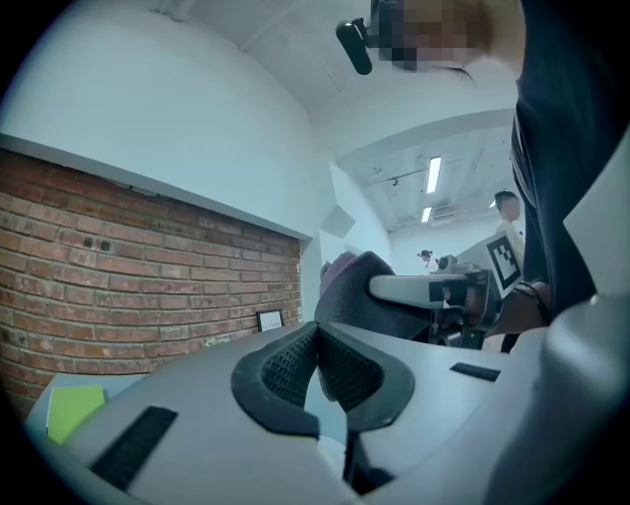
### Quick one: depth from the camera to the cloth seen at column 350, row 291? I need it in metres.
0.159 m

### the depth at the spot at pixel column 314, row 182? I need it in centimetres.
116.0 cm

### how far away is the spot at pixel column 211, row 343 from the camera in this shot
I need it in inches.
20.7 in

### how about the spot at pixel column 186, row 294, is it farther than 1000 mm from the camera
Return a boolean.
false

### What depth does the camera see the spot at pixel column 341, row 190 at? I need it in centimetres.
117.2 cm

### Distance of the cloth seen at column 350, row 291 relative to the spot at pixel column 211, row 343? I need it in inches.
27.8 in

